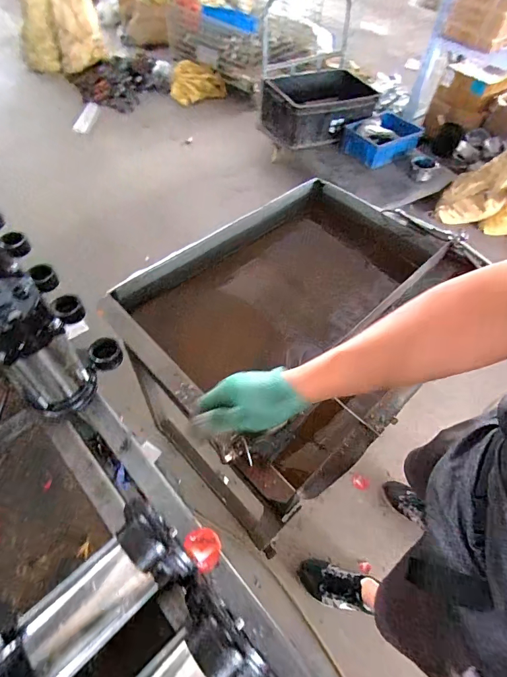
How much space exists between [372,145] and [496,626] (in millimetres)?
2246

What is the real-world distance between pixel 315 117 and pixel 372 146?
0.359 metres

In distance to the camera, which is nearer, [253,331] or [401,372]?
[401,372]

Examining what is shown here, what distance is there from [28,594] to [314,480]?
412 mm

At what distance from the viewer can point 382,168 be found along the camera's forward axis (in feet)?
6.907

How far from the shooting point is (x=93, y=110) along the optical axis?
2276mm

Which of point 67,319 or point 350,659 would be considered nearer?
point 67,319

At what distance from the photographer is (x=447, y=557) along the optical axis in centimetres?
43.6

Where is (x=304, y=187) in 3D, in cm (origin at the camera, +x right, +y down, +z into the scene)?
(14.2, -42.5, 104.1)

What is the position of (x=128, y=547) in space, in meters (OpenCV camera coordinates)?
(-0.127, 0.211, 0.374)

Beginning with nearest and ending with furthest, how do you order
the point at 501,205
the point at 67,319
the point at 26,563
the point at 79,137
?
the point at 26,563 → the point at 67,319 → the point at 501,205 → the point at 79,137

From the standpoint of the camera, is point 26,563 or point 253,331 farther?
point 253,331

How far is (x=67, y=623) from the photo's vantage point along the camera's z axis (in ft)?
1.331

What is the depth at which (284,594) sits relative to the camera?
43.92 inches

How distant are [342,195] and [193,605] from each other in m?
0.985

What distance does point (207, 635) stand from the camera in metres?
0.346

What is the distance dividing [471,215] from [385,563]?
190.2 centimetres

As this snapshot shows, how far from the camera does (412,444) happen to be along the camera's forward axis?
142.3cm

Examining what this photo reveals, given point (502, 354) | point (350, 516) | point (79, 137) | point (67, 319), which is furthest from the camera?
point (79, 137)

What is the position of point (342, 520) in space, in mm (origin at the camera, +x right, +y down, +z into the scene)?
(296, 607, 1233)

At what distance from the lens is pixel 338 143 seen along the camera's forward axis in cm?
211.4

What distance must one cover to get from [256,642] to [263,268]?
838 millimetres

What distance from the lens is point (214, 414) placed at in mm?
432
